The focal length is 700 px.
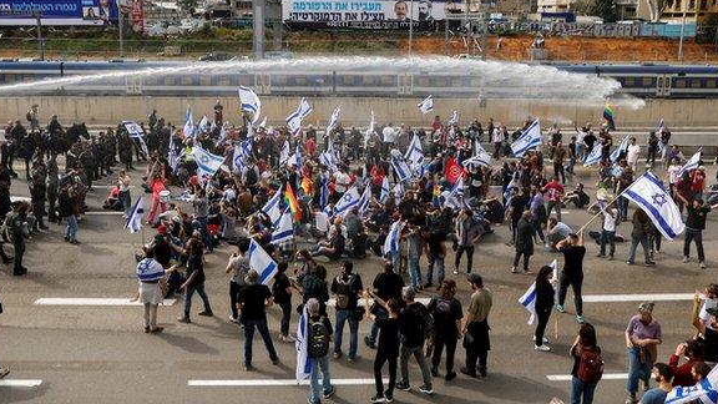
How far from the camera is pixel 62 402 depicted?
8.83 meters

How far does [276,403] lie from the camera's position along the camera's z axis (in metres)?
8.87

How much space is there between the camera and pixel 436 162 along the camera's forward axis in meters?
20.7

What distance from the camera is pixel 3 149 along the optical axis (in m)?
20.3

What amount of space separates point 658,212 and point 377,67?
27805mm

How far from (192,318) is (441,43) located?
5216 centimetres

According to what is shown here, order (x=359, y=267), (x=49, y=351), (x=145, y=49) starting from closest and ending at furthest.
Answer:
(x=49, y=351) → (x=359, y=267) → (x=145, y=49)

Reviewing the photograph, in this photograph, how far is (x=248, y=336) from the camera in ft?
31.6

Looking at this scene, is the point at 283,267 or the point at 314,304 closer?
the point at 314,304

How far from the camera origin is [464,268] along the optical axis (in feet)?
46.2

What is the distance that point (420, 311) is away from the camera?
8959mm

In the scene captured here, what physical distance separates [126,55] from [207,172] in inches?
1345

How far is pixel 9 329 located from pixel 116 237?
5.26m

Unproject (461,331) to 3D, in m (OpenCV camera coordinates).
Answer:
(1.52, 1.90, 10.44)

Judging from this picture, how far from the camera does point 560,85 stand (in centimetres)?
3646

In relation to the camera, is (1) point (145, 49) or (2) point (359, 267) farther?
(1) point (145, 49)

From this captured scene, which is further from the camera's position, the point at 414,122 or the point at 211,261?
the point at 414,122

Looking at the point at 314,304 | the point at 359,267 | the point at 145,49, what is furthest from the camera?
the point at 145,49

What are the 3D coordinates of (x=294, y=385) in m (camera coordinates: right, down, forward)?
(-0.85, 2.41, 9.32)

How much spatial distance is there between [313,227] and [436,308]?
7175 mm

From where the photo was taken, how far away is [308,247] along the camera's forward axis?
599 inches

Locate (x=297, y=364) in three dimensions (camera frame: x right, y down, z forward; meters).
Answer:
(-0.80, 2.09, 9.11)

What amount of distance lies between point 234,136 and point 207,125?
4.73 feet
